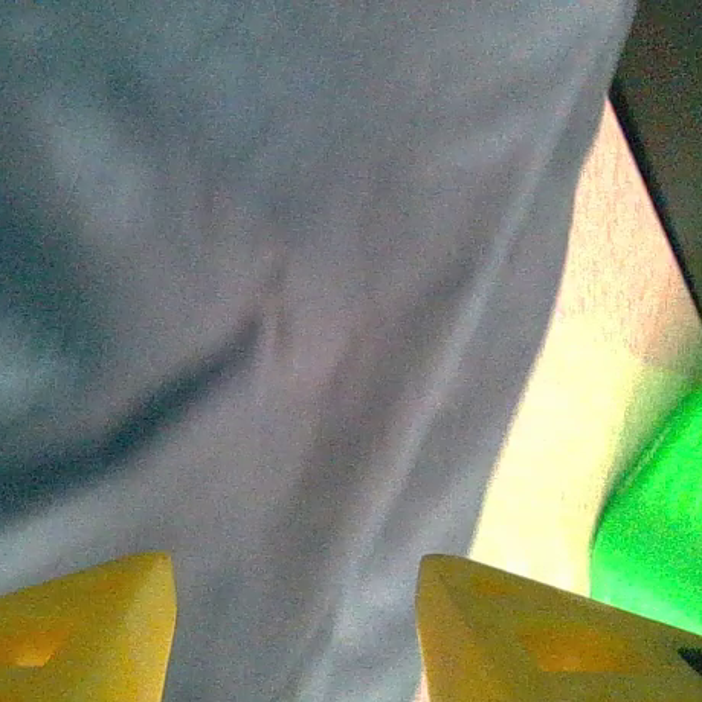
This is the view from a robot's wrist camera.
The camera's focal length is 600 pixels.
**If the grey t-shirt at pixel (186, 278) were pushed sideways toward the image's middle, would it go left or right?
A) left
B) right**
B) right

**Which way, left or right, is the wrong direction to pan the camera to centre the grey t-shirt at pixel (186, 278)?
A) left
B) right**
B) right

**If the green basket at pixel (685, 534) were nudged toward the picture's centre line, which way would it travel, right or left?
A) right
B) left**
B) left

